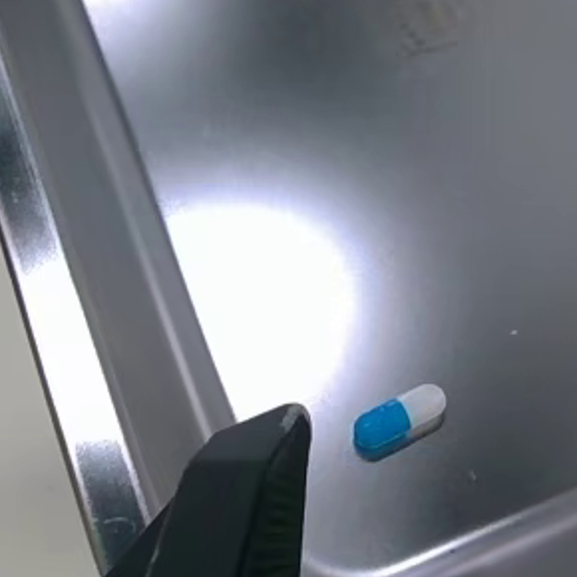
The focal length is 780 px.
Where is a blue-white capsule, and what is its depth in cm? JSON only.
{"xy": [404, 418], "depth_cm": 16.9}
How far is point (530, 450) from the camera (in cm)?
17.2
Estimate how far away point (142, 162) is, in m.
0.186
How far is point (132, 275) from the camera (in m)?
0.173
